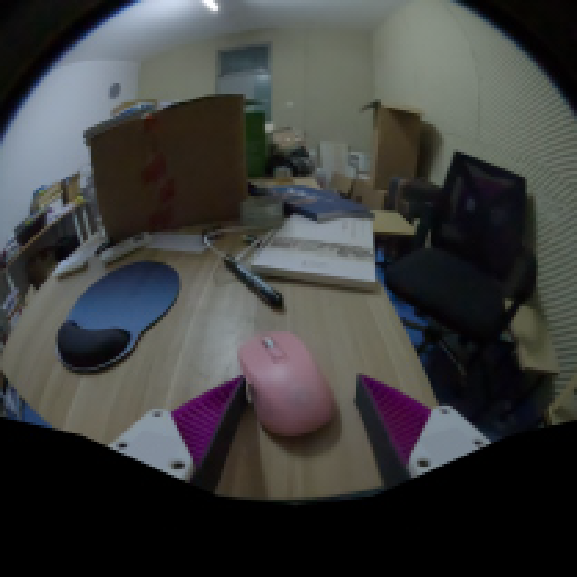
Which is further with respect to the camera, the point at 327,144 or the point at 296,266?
the point at 327,144

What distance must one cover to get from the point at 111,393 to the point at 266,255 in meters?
0.29

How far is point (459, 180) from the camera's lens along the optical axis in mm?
866

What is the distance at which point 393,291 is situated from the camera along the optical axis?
0.81m

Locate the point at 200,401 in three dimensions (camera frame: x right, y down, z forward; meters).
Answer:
(-0.050, 0.063, 0.118)

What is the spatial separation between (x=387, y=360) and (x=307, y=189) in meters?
0.63

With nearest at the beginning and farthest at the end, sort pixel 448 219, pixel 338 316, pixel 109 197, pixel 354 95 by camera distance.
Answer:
pixel 338 316, pixel 109 197, pixel 448 219, pixel 354 95

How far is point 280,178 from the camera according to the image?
3.019ft

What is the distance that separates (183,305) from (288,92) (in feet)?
12.40

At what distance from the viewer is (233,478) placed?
0.13 meters

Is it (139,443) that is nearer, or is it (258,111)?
(139,443)

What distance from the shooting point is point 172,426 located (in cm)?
8.7

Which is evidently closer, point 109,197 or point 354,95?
point 109,197

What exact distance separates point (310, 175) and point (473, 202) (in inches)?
32.16

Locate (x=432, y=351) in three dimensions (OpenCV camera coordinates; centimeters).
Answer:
(77.5, 34.7, 110.9)

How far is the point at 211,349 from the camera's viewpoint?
24.2cm

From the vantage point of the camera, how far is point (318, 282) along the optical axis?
1.094ft

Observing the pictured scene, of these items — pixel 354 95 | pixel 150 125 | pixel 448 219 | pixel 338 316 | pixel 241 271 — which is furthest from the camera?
pixel 354 95

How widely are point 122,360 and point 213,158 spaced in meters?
0.45

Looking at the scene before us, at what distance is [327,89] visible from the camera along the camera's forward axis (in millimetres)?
2624

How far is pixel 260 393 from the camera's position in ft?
0.56

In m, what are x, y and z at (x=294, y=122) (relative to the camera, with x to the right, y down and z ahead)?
(0.063, -2.457, 2.971)

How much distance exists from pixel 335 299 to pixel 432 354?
43.95 inches
